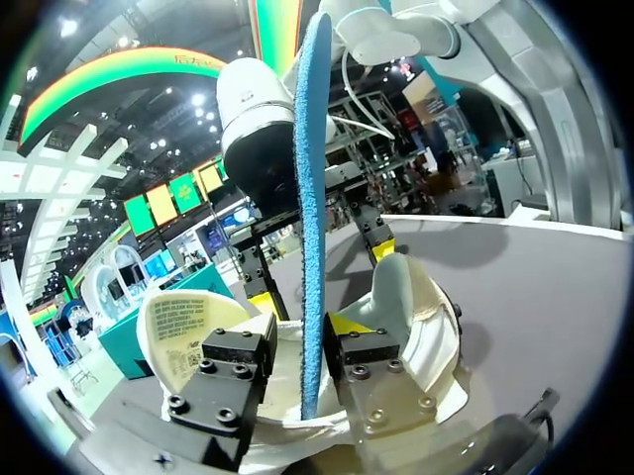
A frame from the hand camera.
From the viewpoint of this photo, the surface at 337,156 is 223 cm away.
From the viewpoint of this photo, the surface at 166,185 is 570 cm away.
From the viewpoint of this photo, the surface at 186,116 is 431 cm away.
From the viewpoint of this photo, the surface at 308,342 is 8 cm away.
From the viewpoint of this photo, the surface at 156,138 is 435 cm away.
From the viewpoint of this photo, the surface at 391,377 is 6 cm away.
